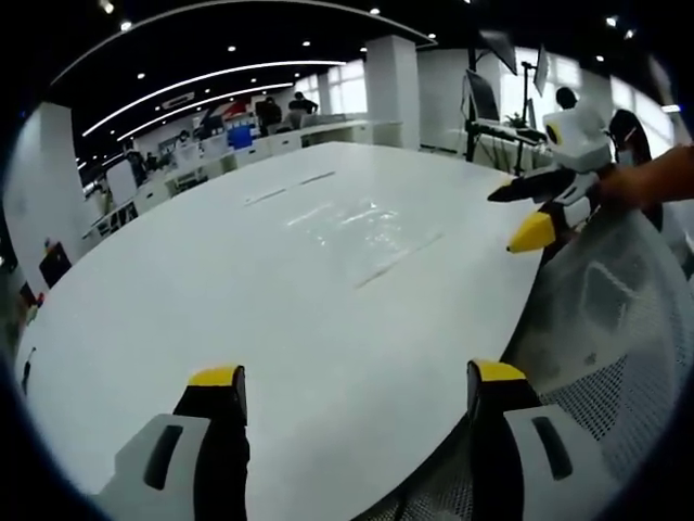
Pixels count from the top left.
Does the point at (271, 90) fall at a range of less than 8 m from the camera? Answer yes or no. yes
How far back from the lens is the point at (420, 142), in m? about 3.951 m
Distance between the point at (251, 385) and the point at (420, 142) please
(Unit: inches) about 185.7 in
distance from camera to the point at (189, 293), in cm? about 27.7 cm
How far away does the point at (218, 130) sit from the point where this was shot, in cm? about 381.2 cm
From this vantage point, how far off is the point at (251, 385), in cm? about 17.3 cm
